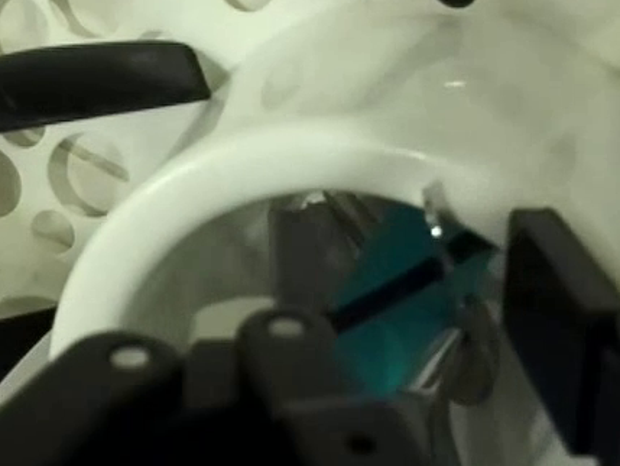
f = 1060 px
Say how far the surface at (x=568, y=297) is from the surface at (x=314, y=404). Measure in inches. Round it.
It comes to 2 inches.
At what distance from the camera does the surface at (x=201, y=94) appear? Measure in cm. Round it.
Maybe 26 centimeters.
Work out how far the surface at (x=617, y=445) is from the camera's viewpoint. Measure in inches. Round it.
Maybe 5 inches.
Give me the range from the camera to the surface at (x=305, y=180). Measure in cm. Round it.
Its depth is about 18 centimeters.
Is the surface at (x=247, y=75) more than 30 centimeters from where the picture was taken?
no
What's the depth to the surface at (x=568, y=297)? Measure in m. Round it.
The camera is 0.14 meters from the surface at (x=568, y=297).
